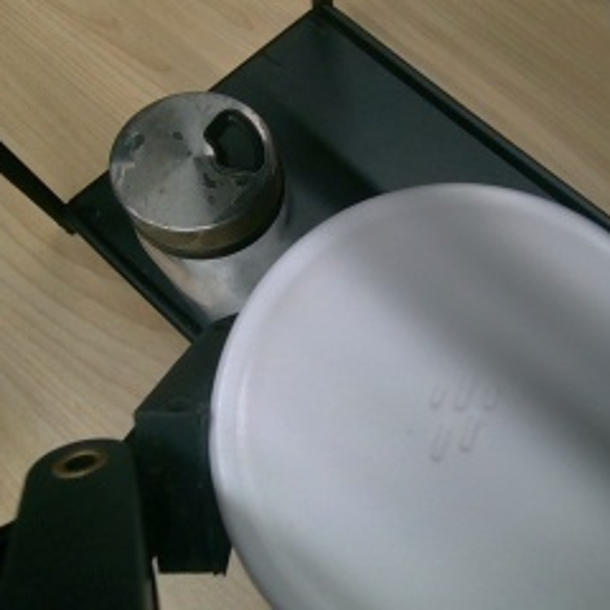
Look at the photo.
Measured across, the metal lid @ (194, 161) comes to 5.0 centimeters.
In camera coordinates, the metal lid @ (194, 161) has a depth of 17.9 centimeters.
